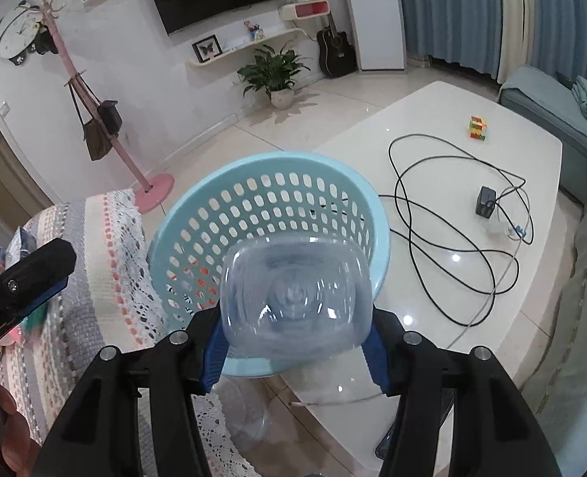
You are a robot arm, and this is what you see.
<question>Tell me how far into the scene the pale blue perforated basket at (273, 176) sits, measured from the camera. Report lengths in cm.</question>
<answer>About 33.6 cm</answer>
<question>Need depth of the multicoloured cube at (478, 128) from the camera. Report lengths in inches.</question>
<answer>About 22.8 in</answer>
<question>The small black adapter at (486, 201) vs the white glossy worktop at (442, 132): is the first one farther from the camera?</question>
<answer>No</answer>
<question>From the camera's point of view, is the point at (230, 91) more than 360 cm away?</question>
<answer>No</answer>
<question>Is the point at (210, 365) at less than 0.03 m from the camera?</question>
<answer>No</answer>
